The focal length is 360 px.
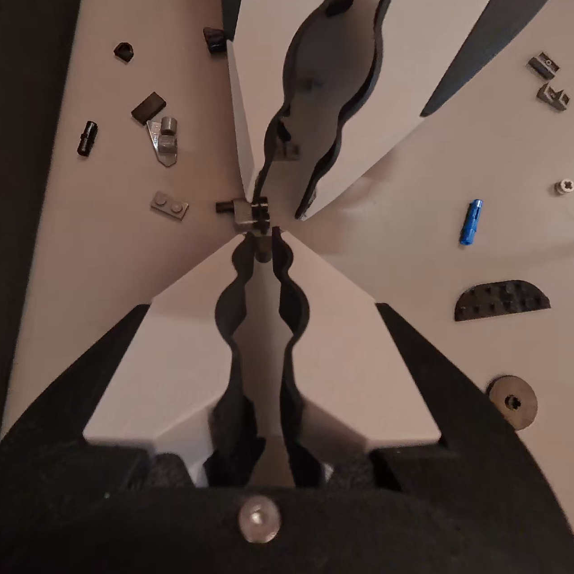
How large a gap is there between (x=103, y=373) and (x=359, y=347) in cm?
5.5

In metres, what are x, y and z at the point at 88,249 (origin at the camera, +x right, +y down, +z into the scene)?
(-0.091, -0.017, 0.157)

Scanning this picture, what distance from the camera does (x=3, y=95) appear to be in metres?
0.141

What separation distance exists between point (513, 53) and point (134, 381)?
25.6 cm

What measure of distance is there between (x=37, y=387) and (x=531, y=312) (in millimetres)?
230

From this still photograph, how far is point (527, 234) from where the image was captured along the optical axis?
193mm

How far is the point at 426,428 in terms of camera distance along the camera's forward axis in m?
0.069

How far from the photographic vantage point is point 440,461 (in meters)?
0.064

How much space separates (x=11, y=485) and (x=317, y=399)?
0.171 ft

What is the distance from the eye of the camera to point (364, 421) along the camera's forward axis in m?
0.069

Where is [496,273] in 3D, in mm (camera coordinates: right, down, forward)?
(103, -7, 188)

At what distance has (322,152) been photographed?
0.595ft

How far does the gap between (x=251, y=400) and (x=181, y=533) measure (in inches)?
4.48

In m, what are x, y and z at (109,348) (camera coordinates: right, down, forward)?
(-0.040, 0.014, 0.079)

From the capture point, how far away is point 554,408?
183 millimetres

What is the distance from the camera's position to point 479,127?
19.8cm

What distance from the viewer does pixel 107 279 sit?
157 mm
